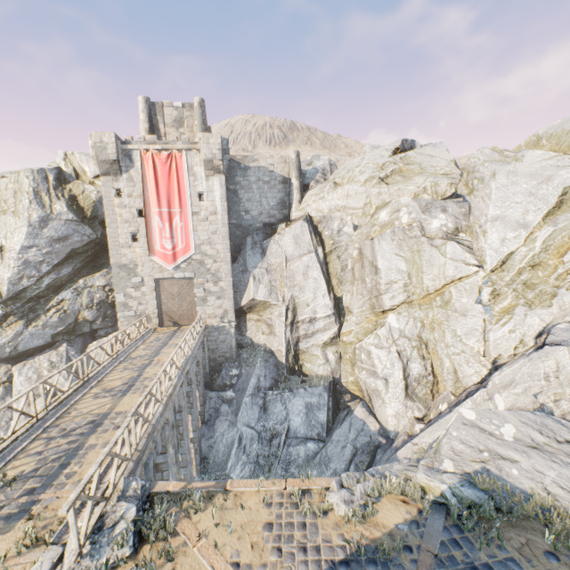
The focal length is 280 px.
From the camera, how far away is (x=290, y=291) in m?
23.1

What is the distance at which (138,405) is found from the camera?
8500 mm

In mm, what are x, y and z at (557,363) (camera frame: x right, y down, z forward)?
(9524, 2759, 9977)

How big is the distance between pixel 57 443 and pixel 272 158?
24153mm

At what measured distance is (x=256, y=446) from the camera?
18.2 metres

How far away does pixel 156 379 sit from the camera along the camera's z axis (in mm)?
10289

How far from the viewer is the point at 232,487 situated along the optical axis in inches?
273

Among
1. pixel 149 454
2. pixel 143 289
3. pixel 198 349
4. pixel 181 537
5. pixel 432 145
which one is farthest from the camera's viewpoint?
pixel 432 145

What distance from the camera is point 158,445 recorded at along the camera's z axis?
10.1 meters

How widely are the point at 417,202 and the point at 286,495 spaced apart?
59.9 feet

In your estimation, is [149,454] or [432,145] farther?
[432,145]

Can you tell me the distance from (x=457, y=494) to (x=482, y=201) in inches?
619

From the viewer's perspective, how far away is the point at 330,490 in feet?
22.0

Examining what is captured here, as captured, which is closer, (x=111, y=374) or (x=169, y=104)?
(x=111, y=374)

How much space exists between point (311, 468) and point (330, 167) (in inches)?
971

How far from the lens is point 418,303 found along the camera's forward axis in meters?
16.9

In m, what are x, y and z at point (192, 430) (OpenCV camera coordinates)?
(-5.66, 8.94, 17.50)

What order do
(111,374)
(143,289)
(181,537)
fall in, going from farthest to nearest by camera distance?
(143,289) > (111,374) > (181,537)

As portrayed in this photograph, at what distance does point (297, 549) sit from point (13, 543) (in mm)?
5718

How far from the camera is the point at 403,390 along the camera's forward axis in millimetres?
15711

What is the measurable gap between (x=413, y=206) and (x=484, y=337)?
30.9 ft

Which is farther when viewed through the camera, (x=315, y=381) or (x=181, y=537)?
(x=315, y=381)

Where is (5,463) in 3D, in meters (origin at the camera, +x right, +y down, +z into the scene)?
(-7.86, 5.03, 8.02)
